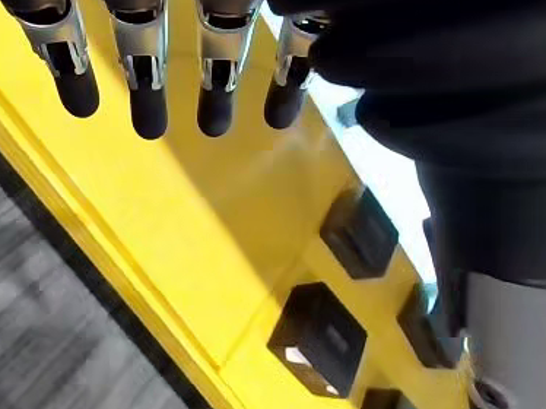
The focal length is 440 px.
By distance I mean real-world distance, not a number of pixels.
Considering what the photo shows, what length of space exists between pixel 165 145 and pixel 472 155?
16.69 inches

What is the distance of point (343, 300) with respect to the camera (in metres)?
0.60

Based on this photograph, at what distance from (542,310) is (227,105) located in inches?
5.07

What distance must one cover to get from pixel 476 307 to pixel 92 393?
57.6cm

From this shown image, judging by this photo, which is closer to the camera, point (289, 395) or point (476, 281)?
point (476, 281)

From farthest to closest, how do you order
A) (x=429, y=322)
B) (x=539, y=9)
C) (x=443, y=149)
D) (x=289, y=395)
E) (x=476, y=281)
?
(x=429, y=322) > (x=289, y=395) > (x=476, y=281) > (x=443, y=149) > (x=539, y=9)

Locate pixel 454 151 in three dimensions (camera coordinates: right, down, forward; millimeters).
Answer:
(30, -9, 76)

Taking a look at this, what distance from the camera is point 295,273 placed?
21.89 inches

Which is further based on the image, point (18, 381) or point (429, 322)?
point (429, 322)

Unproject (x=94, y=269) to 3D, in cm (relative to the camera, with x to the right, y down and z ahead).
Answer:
(-25.1, 9.1, 60.4)

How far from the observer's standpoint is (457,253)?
0.11m

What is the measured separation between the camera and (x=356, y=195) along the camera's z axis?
2.236 feet

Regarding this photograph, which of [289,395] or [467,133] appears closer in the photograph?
[467,133]

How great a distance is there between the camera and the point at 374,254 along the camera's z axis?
63.7 cm

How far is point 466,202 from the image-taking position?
9.2 cm

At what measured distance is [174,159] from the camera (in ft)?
1.54

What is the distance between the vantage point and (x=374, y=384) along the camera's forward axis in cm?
61.0

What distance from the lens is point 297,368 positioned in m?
0.51

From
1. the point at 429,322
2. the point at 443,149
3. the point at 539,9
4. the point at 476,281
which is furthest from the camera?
the point at 429,322

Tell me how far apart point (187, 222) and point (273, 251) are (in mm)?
124

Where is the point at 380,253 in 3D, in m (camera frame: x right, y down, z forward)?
(0.151, 0.069, 0.647)

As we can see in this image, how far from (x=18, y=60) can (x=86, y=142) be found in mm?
94

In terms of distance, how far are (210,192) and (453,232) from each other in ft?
1.34
